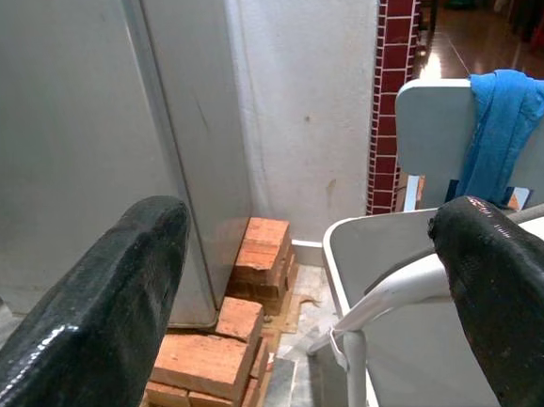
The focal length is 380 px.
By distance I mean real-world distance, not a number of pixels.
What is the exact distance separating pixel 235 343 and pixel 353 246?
31.7cm

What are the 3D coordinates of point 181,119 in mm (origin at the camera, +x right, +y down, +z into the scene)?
(-137, -127, 575)

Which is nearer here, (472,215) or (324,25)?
(472,215)

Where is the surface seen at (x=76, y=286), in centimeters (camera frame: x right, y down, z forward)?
(-3.2, 1.4, 6.4)

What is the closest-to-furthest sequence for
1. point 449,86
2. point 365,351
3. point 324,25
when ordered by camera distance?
point 365,351 → point 449,86 → point 324,25

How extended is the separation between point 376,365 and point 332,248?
0.700 ft

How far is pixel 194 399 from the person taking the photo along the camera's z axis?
746mm

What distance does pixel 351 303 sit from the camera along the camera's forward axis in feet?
1.718

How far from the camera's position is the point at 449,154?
64.4 cm

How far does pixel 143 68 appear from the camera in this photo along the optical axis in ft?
1.567

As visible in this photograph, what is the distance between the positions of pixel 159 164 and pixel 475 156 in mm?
496

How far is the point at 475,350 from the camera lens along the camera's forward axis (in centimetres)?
8.5

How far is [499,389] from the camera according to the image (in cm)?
7.7

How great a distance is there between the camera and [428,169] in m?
0.684

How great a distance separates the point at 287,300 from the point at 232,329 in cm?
28.5

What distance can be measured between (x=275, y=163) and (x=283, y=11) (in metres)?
0.361

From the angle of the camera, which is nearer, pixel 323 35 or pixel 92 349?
pixel 92 349

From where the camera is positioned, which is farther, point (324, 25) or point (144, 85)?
point (324, 25)

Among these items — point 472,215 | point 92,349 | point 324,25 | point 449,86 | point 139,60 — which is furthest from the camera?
point 324,25

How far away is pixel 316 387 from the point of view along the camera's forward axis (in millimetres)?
852

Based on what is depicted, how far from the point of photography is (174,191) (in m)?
0.575

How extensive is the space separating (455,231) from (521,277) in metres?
0.024

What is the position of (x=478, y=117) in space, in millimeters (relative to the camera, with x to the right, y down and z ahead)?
(318, -132, 573)
